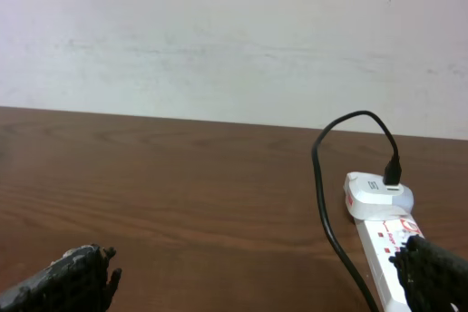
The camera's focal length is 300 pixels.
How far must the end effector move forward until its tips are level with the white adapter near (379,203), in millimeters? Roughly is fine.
200
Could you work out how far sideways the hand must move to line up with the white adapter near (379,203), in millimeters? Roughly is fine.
right by 142
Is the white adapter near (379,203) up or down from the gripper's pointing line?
down
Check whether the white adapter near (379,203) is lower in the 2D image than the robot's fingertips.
no
